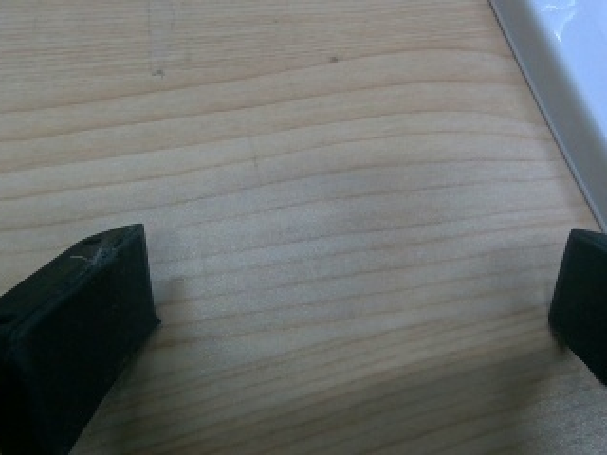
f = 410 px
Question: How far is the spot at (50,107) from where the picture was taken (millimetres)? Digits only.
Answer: 124

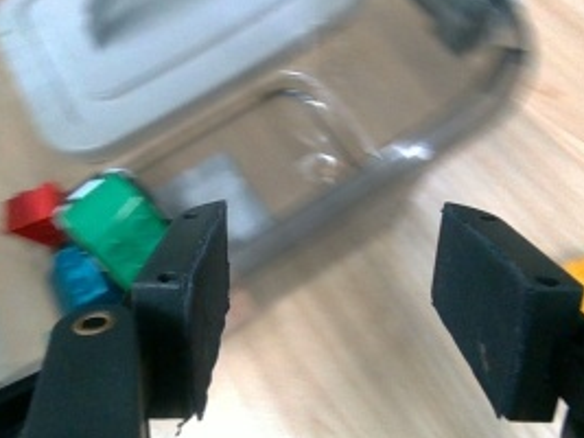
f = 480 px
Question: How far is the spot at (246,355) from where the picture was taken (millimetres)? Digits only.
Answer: 247

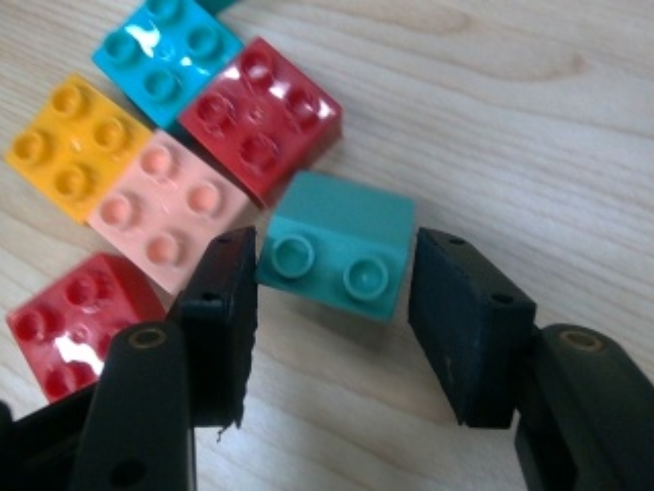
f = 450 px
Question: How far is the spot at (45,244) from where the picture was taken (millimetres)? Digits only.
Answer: 131

